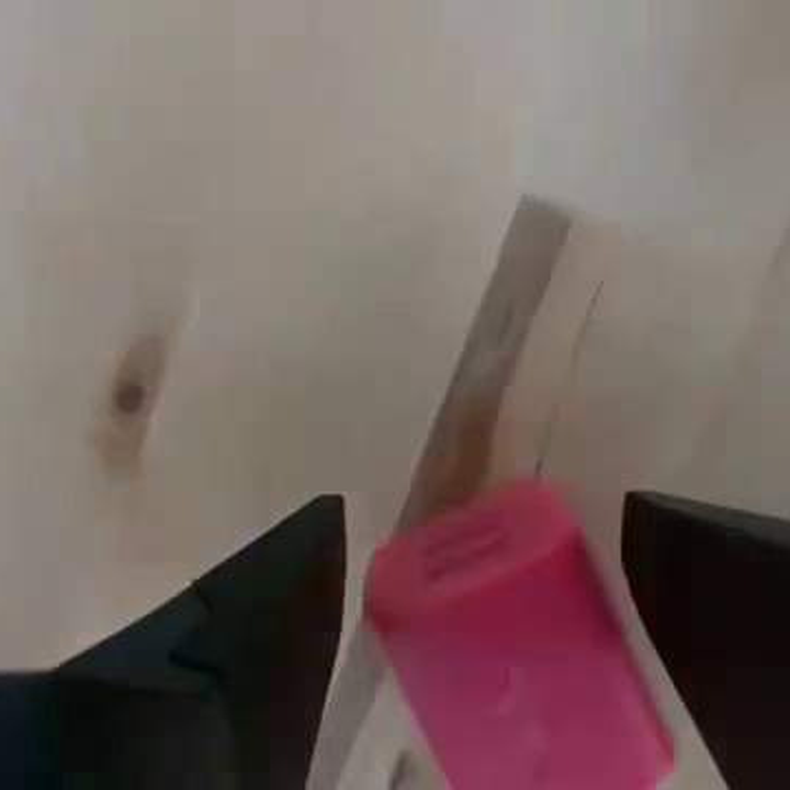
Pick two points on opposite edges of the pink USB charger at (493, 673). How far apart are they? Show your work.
Physical span ≈ 3.0 cm
Endpoints: (413, 708), (615, 621)
Apparent span = √((615 - 413)² + (708 - 621)²) = 220 px
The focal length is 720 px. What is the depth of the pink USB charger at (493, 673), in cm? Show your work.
Depth = focal length · physical span / apparent span = 720 · 3.0 / 220 = 9.8 cm
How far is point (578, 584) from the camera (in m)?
0.094
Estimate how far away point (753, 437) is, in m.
0.124
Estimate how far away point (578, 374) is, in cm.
12.2
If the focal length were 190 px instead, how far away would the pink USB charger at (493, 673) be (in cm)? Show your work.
Depth = focal length · physical span / apparent span = 190 · 3.0 / 220 = 2.6 cm
